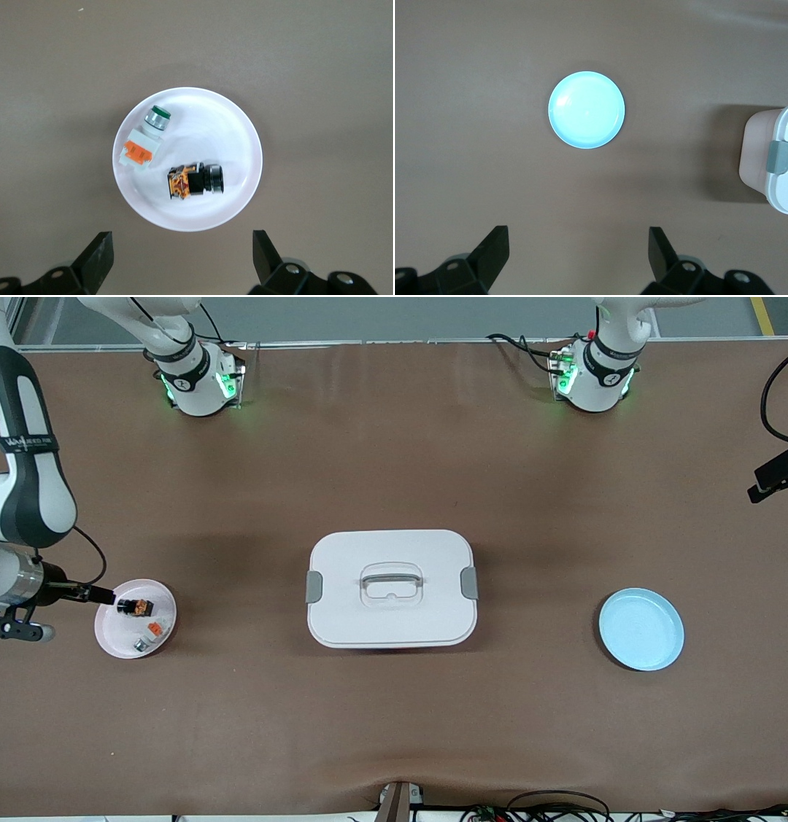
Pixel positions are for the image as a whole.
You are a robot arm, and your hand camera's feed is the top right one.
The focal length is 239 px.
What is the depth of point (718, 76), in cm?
59.1
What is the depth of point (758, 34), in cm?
57.9
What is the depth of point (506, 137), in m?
0.599
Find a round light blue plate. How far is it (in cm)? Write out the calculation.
Pixel: (586, 109)
Edges: (586, 71), (586, 149)
Apparent span = 149 - 71 = 78 px
True span ≈ 18.6 cm
Distance from the camera = focal length * true span / apparent span = 239 * 18.6 / 78 = 57.0 cm
